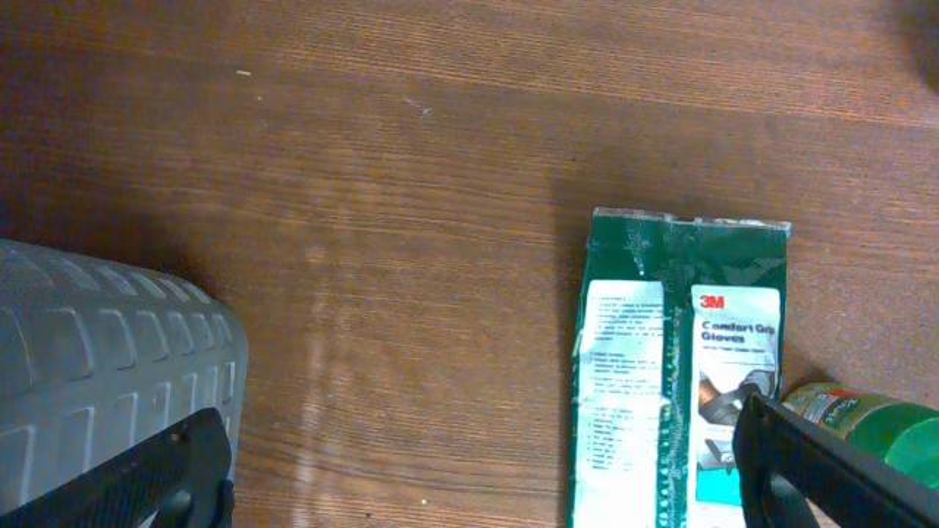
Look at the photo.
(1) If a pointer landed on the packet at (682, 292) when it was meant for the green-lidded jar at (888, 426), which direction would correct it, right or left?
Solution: right
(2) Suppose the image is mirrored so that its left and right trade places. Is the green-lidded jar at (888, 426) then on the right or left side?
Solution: left
